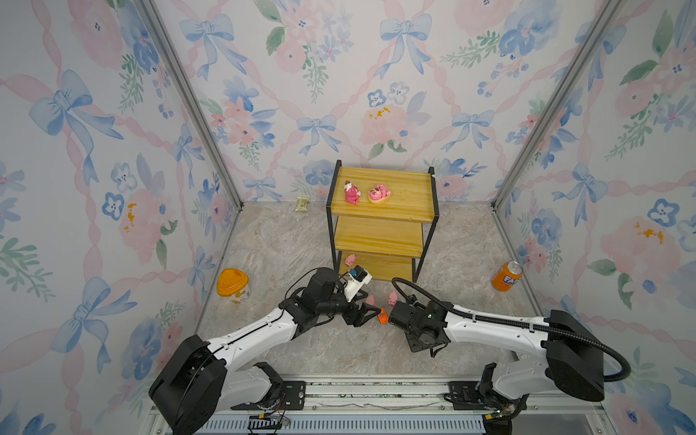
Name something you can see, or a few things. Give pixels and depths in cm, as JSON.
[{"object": "pink figure toy", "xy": [352, 194], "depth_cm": 71.7}, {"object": "pink pig on donut toy", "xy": [378, 195], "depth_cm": 72.8}, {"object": "orange lidded plastic jar", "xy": [232, 283], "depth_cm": 85.3}, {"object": "pink pig toy on shelf", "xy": [349, 260], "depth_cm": 100.2}]
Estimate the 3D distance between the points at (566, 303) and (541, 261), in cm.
16.7
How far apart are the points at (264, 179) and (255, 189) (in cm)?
7.1
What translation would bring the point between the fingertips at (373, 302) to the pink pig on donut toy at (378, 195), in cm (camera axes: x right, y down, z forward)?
0.9, -30.3, -5.9
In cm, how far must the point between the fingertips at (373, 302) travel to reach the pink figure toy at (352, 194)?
31.8
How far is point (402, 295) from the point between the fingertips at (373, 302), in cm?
8.8
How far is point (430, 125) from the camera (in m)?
0.976
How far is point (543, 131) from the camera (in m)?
0.944
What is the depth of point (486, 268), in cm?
102.1
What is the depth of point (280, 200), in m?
1.256
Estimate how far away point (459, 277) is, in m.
0.994
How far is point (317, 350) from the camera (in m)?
0.838
